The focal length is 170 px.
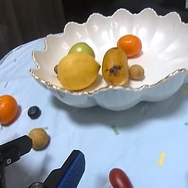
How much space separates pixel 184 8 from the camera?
397 millimetres

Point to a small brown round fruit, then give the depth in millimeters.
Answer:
(38, 139), 194 millimeters

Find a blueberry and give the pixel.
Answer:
(34, 112)

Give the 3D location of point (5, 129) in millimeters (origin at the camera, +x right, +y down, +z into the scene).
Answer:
(-147, 53, 245)

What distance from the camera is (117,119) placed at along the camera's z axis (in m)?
0.209

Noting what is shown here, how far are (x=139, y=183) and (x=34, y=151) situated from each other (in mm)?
134

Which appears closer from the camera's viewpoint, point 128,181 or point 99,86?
point 128,181

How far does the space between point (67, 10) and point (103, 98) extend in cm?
68.3

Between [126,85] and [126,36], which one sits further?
[126,36]

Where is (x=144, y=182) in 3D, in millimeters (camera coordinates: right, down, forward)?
(44, 84, 141)

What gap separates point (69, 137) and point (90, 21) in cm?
25.9

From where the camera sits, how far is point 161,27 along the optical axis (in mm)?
309

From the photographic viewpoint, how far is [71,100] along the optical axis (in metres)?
0.187

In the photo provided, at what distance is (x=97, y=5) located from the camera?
1.950 ft

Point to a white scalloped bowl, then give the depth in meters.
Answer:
[165, 92], 0.161 meters

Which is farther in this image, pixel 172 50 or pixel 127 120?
pixel 172 50

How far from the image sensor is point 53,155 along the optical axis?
7.51 inches

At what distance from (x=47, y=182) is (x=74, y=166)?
2.3 centimetres

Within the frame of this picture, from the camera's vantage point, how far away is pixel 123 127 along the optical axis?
0.197 meters

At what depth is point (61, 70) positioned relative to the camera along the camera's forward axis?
23.4cm

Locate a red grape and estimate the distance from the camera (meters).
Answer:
(120, 182), 0.136 meters
